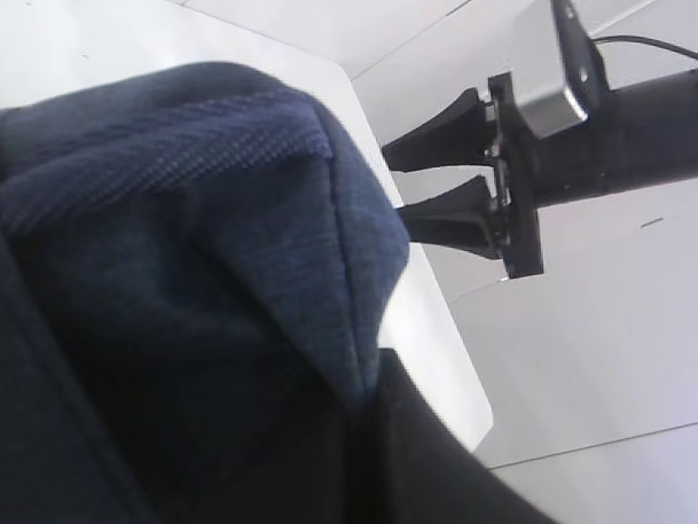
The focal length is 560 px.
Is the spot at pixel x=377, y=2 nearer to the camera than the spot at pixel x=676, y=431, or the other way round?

The spot at pixel x=377, y=2.

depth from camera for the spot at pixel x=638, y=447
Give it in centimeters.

About 90.9 cm.

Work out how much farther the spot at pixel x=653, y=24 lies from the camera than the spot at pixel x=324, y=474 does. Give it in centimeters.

About 76.8 cm.

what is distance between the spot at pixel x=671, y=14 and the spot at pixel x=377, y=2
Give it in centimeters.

About 45.0 cm.

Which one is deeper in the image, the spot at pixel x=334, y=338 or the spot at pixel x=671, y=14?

The spot at pixel x=671, y=14.

